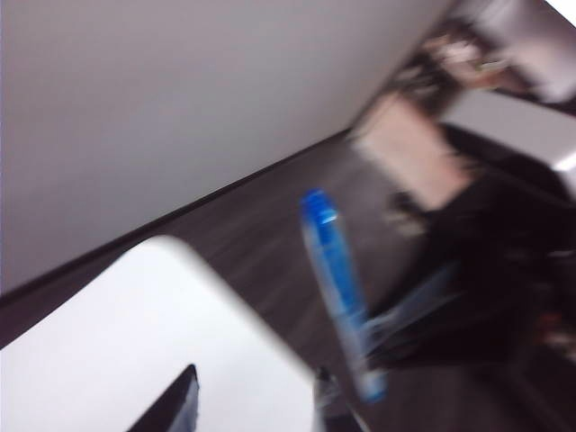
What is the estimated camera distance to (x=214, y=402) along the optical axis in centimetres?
50.3

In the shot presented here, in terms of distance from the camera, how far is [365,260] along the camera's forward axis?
2246 millimetres

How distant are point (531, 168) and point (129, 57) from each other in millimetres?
784

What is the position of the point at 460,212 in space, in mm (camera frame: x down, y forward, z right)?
(-2, 233, 94)

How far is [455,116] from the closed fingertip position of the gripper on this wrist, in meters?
0.148

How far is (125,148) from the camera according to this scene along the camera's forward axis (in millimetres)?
998

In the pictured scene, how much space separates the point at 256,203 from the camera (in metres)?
2.019

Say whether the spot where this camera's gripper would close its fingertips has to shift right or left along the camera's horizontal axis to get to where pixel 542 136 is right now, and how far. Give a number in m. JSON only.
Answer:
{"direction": "right", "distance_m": 0.104}

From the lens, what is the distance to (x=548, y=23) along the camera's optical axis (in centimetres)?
277.0

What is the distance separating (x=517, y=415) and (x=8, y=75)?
96.08 inches

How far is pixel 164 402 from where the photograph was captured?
0.081 m

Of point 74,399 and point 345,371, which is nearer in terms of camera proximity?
point 74,399

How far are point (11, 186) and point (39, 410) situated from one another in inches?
21.92

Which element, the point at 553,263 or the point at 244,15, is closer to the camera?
the point at 553,263

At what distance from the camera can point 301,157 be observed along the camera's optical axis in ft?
8.535

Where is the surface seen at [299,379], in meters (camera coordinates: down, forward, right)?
(0.238, 0.600, 0.005)

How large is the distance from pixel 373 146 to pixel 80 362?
2.964 metres

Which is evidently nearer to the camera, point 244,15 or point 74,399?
point 74,399

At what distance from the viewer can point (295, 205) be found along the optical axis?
2203mm

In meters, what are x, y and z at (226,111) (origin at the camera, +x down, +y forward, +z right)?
(-0.327, 1.261, -0.214)

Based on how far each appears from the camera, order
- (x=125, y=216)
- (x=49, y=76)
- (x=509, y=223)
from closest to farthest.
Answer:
(x=509, y=223)
(x=49, y=76)
(x=125, y=216)

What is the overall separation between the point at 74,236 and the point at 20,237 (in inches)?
7.38

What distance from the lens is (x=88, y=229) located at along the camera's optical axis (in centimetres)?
115.9

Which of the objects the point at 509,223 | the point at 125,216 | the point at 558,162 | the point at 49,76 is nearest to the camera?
the point at 558,162

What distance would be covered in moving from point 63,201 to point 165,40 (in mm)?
447

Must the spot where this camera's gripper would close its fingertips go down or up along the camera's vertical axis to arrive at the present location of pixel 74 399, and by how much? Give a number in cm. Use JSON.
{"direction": "down", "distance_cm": 14.9}

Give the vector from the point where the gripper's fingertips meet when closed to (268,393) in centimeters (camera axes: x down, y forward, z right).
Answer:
(20.1, 46.0, -2.7)
